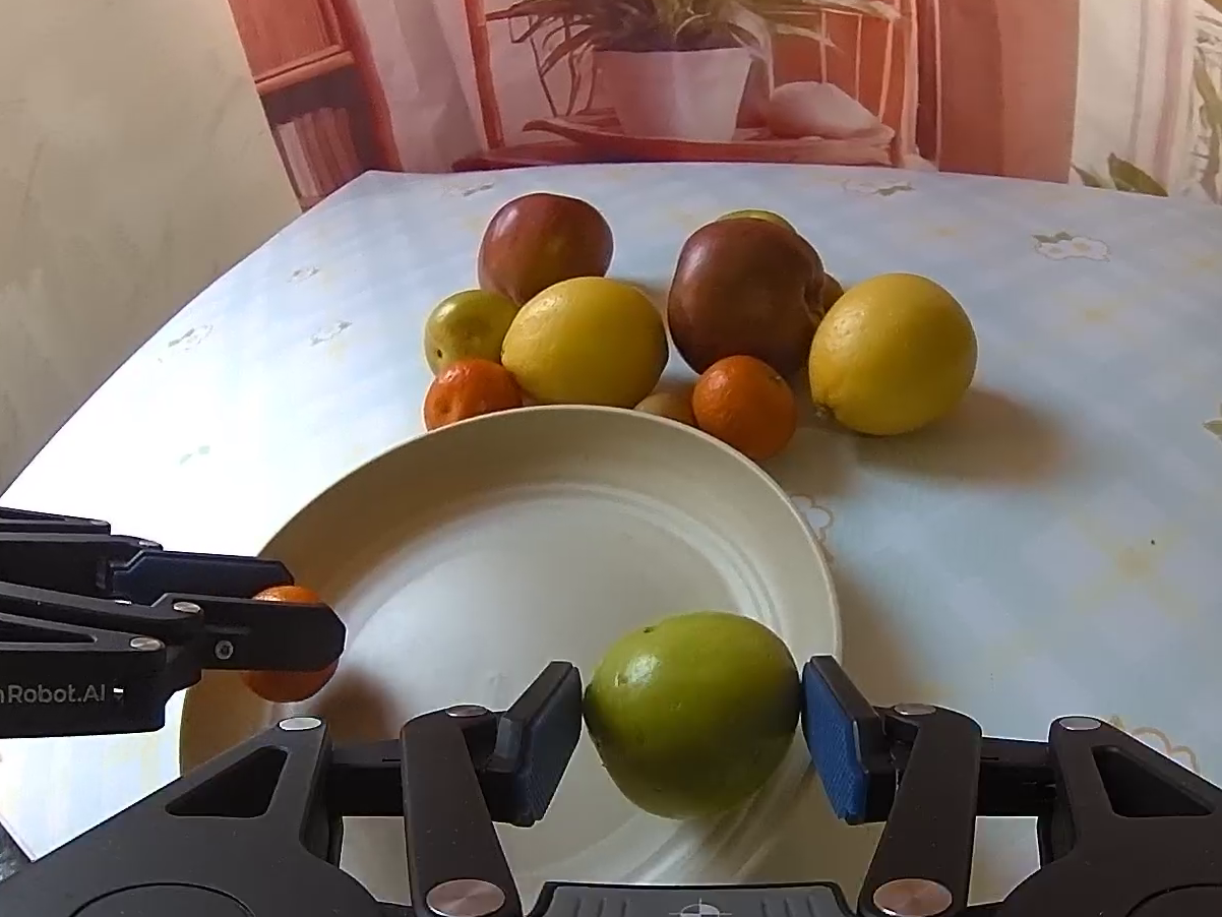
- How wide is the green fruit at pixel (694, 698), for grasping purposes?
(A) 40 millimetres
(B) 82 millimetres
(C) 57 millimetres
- A
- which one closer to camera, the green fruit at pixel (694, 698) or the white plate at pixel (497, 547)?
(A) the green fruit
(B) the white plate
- A
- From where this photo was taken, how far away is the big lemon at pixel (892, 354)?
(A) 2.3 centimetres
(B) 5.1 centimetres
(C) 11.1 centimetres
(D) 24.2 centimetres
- D
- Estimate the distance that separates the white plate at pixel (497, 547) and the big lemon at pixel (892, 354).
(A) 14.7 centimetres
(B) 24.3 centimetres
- A
